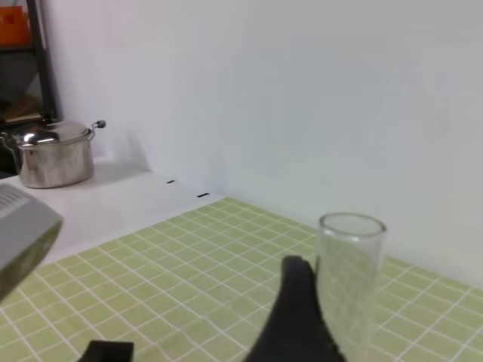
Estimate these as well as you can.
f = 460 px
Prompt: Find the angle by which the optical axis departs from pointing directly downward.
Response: 71 degrees

